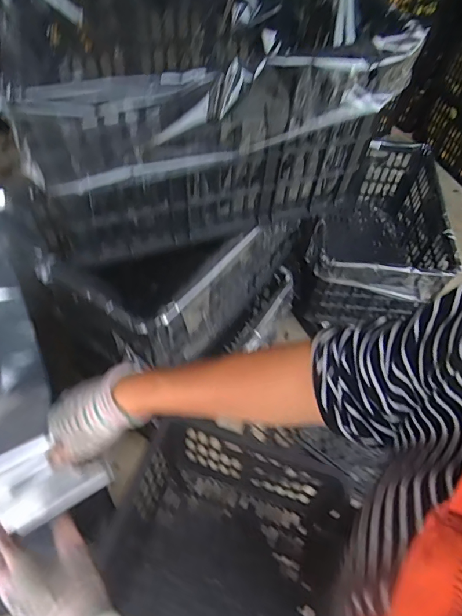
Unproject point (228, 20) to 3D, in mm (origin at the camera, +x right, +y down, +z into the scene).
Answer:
(-4, -501, 725)

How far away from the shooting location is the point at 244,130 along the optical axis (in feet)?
1.711

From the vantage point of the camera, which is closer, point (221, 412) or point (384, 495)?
point (384, 495)

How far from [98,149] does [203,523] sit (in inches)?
31.23

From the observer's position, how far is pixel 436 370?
29.3cm

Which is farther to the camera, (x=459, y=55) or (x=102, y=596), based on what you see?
(x=459, y=55)

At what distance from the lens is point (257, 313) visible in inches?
48.91

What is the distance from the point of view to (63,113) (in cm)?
44.3

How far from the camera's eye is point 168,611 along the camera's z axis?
0.874m

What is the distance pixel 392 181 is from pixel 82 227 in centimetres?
112.2

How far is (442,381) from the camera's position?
11.24 inches

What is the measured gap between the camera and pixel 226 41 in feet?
2.494

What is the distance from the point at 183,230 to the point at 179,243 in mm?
24

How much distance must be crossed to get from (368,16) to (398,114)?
1.762 metres

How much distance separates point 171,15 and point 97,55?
0.143 metres

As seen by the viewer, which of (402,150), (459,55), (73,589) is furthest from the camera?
(459,55)

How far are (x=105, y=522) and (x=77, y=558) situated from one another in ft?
1.881

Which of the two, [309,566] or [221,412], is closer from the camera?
[221,412]

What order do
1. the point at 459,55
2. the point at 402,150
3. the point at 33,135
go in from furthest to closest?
1. the point at 459,55
2. the point at 402,150
3. the point at 33,135

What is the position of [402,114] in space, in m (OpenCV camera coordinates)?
(0.857, -0.969, 2.112)

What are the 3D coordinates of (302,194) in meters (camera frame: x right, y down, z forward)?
(0.116, -0.184, 0.693)

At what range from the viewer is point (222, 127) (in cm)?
50.2

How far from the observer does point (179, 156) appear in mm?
526
